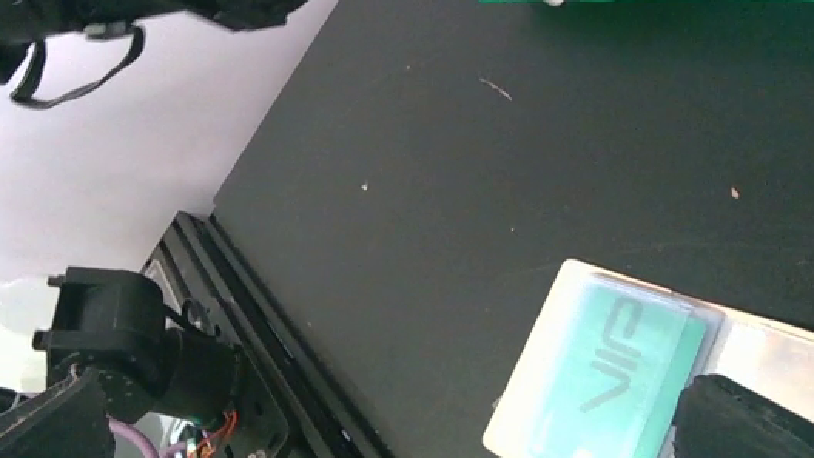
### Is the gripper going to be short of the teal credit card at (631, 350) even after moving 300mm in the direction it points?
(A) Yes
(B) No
B

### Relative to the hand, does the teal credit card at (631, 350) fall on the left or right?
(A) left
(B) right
B

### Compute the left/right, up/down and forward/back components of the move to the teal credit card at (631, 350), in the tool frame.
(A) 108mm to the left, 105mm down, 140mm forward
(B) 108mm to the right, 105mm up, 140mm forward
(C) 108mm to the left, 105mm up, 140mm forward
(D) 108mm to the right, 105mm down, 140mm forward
D

